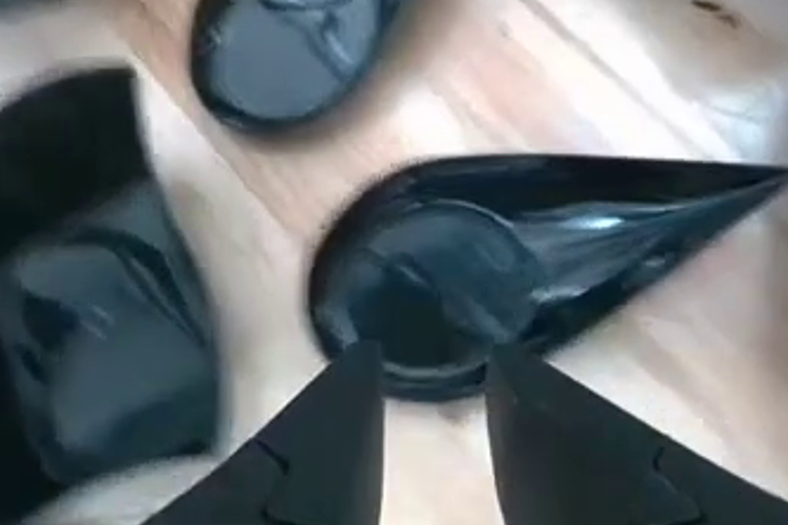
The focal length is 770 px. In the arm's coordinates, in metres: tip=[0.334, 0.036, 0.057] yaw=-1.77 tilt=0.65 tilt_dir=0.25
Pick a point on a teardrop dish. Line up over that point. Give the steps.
Teardrop dish: pixel (517, 251)
Spot straight below the gripper: (496, 386)
Error right in the image ≈ 0.006 m
Error up in the image ≈ 0.028 m
Image right, in the arm's axes = (cos(yaw), sin(yaw)) = (cos(-1.77), sin(-1.77)) = (-0.198, -0.980)
Image up, in the arm's axes = (-sin(yaw), cos(yaw)) = (0.980, -0.198)
Move = error right × image right + error up × image up = 0.006 × (-0.198, -0.980) + 0.028 × (0.980, -0.198) = (0.026, -0.011) m
New position = tip + move = (0.334, 0.036) + (0.026, -0.011) = (0.360, 0.025) m
Distance to move = √(0.026² + (-0.011)²) = 0.028 m
Lined up before moving (within 0.02 m)? 0.028 ≥ 0.02, so no
